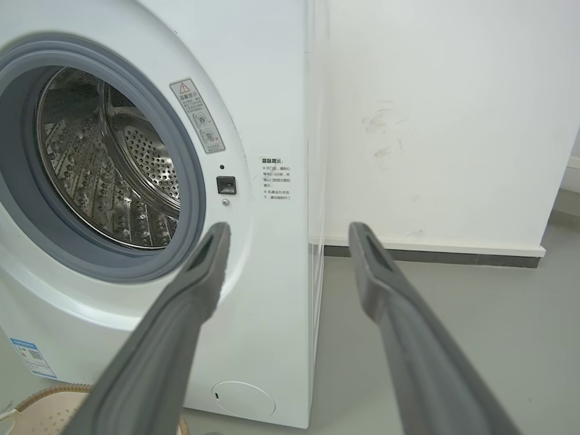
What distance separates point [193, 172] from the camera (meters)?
0.354 meters
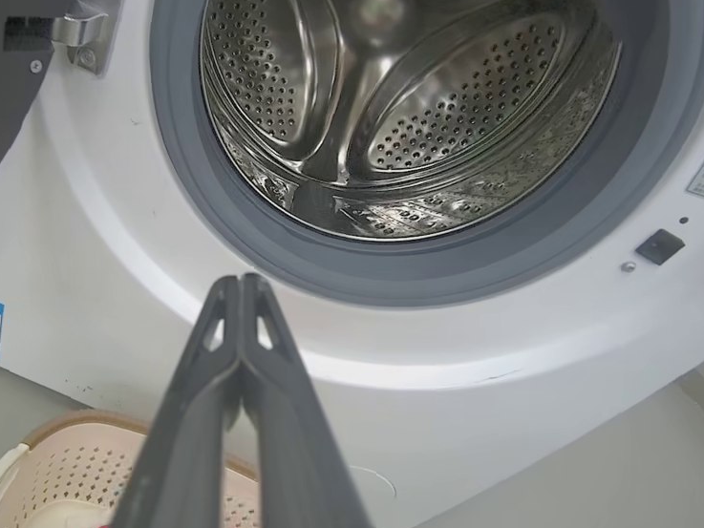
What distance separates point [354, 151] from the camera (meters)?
0.747 meters
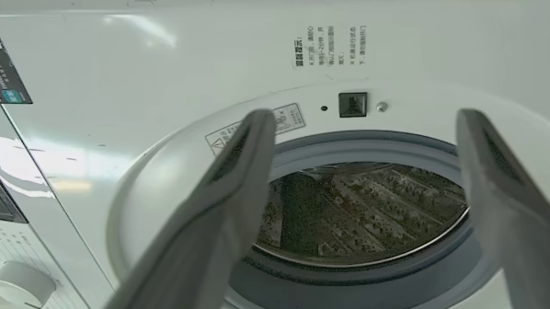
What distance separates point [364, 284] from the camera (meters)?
0.631 meters
